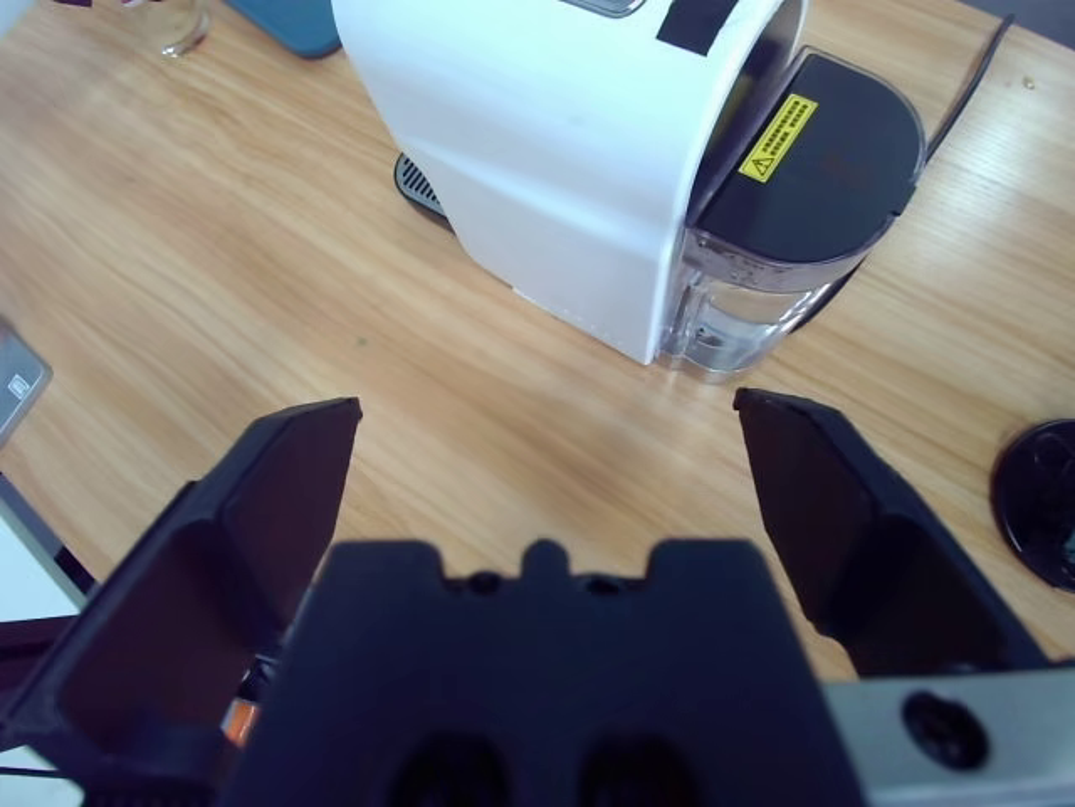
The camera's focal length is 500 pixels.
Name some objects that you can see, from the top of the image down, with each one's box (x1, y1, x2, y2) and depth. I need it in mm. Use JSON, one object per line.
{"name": "white coffee machine", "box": [334, 0, 924, 380], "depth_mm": 191}
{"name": "gray electronic device", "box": [0, 323, 52, 446], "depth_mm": 437}
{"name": "black round object", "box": [991, 420, 1075, 592], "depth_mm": 309}

